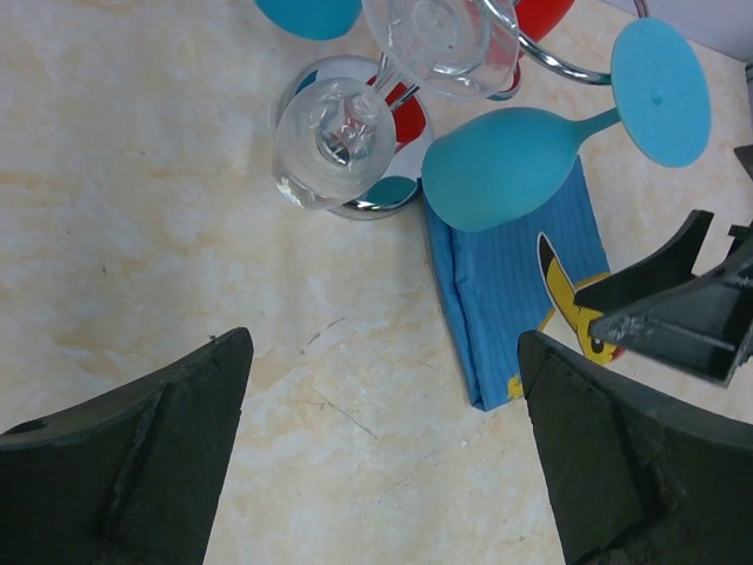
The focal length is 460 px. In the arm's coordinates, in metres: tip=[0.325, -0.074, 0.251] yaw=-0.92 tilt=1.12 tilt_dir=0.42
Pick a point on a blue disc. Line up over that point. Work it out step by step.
Blue disc: pixel (660, 87)
Going straight down, the gripper lands at: (263, 361)
Gap right in the picture ≈ 0.143 m
Gap up in the picture ≈ 0.125 m
Picture right, in the arm's axes = (cos(yaw), sin(yaw)) = (cos(-0.92), sin(-0.92)) = (0.606, -0.796)
Picture up, in the arm's axes = (-sin(yaw), cos(yaw)) = (0.796, 0.606)
Move = gap right × picture right + gap up × picture up = 0.143 × (0.606, -0.796) + 0.125 × (0.796, 0.606) = (0.186, -0.038) m
Goal = tip + move = (0.325, -0.074) + (0.186, -0.038) = (0.511, -0.112) m
Length of the move = √(0.186² + (-0.038)²) = 0.190 m
Lined up before moving (within 0.02 m)? 0.190 ≥ 0.02, so no
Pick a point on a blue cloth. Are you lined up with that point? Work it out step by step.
Blue cloth: pixel (495, 299)
Going straight down, the gripper lands at: (263, 361)
Gap right in the picture ≈ 0.215 m
Gap up in the picture ≈ 0.059 m
Picture right, in the arm's axes = (cos(yaw), sin(yaw)) = (cos(-0.92), sin(-0.92)) = (0.606, -0.796)
Picture up, in the arm's axes = (-sin(yaw), cos(yaw)) = (0.796, 0.606)
Move = gap right × picture right + gap up × picture up = 0.215 × (0.606, -0.796) + 0.059 × (0.796, 0.606) = (0.177, -0.135) m
Goal = tip + move = (0.325, -0.074) + (0.177, -0.135) = (0.502, -0.209) m
Length of the move = √(0.177² + (-0.135)²) = 0.223 m
Lined up (within 0.02 m)? 0.223 ≥ 0.02, so no
